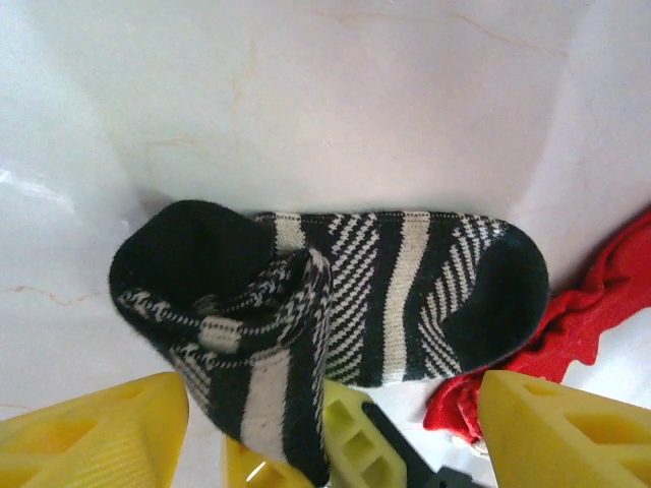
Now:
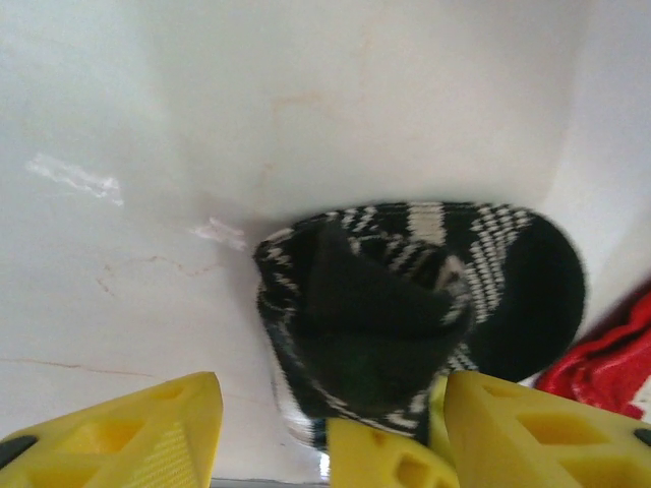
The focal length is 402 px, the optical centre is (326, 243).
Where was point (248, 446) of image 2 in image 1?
hidden
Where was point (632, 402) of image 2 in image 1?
hidden
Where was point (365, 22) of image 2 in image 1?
[233, 78]
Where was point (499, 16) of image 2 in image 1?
[362, 79]
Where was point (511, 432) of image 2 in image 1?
on the gripper
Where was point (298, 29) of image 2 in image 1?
[165, 81]
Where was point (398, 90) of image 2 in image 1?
[269, 139]
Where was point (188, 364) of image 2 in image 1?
[64, 392]
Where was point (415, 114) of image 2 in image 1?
[288, 160]
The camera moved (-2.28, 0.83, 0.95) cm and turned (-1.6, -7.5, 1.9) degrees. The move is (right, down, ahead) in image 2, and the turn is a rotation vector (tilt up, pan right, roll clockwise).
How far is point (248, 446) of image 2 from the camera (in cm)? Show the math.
Match in image 1: hidden, so can't triangulate
Depth by eye ≈ 18.3 cm
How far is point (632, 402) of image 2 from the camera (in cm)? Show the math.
Match in image 1: hidden, so can't triangulate
Depth by eye ≈ 24.3 cm
